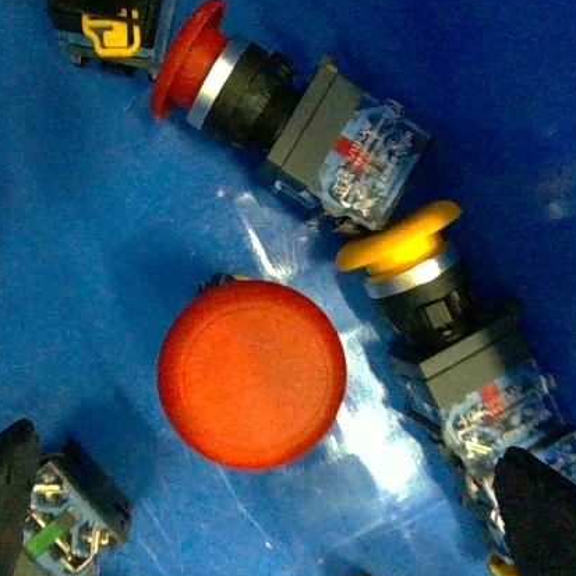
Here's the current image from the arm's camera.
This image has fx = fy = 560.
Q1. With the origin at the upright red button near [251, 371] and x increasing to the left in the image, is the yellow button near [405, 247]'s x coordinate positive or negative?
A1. Negative

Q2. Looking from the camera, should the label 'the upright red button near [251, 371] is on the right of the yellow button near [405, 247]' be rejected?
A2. Yes

